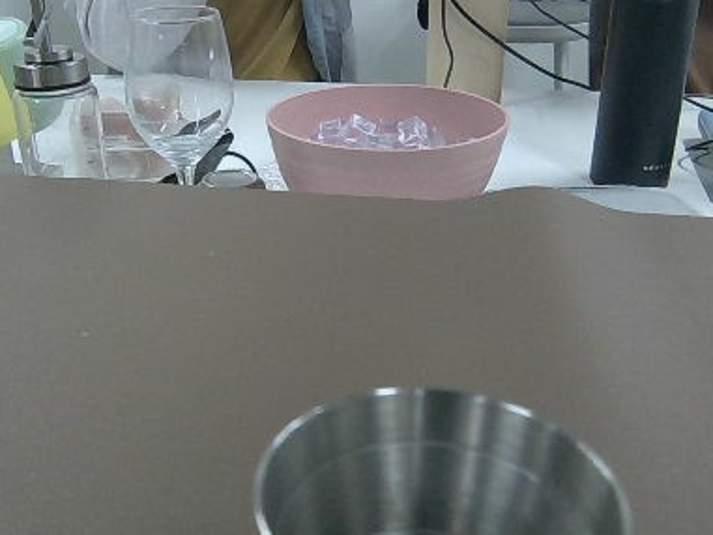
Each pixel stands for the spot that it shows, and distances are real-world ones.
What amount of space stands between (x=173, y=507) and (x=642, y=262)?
0.273m

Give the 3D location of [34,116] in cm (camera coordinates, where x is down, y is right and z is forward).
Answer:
(-10.4, -22.1, 58.3)

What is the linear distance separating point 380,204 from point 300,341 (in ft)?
0.523

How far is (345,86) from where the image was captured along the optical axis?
792 mm

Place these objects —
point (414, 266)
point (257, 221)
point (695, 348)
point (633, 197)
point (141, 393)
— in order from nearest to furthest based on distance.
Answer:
point (141, 393) < point (695, 348) < point (414, 266) < point (257, 221) < point (633, 197)

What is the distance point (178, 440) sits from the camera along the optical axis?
1.006 feet

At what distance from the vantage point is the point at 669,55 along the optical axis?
0.764 meters

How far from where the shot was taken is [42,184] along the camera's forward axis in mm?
538

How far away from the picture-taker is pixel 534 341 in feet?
1.228

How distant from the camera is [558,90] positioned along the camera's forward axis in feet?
3.814

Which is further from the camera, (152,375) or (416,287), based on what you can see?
(416,287)

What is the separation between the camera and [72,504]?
0.907 ft

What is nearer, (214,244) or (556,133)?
(214,244)

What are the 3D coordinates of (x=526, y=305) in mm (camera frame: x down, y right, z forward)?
(17, 77, 402)

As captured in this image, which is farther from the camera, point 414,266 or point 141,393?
point 414,266

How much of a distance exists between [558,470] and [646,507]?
0.175m

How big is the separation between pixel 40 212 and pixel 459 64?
2.264 feet

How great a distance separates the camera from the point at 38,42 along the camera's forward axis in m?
0.573

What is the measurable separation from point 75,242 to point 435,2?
711 millimetres

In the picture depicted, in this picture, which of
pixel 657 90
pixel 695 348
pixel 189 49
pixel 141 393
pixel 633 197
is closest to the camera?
pixel 141 393

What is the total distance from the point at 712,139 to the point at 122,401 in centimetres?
73.8

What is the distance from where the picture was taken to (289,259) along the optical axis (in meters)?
0.443

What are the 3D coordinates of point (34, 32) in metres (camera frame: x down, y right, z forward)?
(-0.161, -0.221, 0.579)
